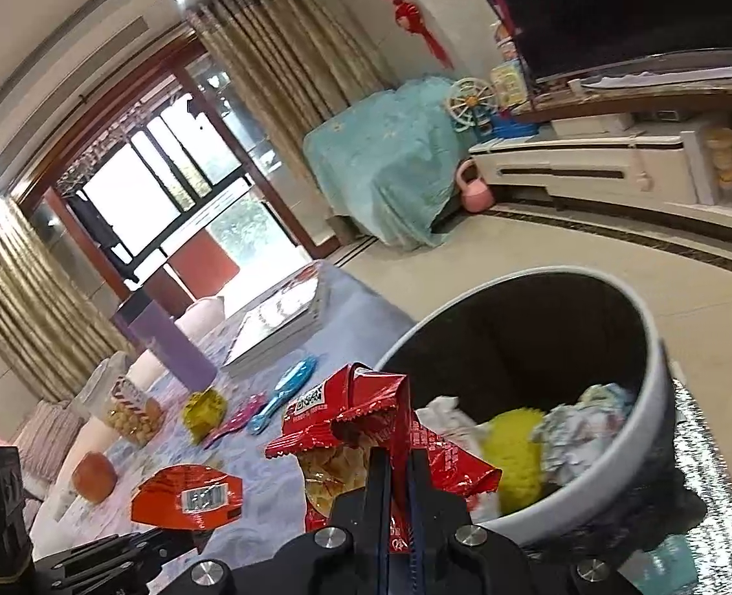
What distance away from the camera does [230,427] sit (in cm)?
41.7

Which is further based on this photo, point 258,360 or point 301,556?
point 258,360

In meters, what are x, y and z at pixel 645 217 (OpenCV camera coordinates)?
(0.920, -0.302, 1.068)

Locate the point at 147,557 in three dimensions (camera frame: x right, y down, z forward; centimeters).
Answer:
(-13.1, 14.3, 16.6)

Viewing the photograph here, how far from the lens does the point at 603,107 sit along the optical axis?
96.8 centimetres

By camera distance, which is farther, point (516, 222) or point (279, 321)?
point (516, 222)

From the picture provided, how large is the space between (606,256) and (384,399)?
1.24 metres

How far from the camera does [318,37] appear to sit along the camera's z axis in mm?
2451

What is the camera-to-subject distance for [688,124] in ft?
2.48

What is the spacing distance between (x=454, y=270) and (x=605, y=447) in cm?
150.0

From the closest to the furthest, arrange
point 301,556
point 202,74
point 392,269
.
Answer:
1. point 301,556
2. point 392,269
3. point 202,74

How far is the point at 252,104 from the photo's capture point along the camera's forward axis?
8.055 ft

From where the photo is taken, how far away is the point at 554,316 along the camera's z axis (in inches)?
10.21

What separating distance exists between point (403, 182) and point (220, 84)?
5.961 ft

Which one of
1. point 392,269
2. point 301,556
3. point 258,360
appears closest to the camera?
point 301,556

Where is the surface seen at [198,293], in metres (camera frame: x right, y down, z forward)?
(-1.764, -0.081, 3.916)

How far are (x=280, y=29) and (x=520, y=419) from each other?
9.902ft

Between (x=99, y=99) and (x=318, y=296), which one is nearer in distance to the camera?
(x=318, y=296)

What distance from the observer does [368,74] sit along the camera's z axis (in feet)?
8.67

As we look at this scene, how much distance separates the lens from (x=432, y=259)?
6.077 feet

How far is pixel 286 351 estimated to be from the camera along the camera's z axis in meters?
0.50

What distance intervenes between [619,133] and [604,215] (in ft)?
1.16

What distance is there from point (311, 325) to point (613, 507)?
1.342 ft
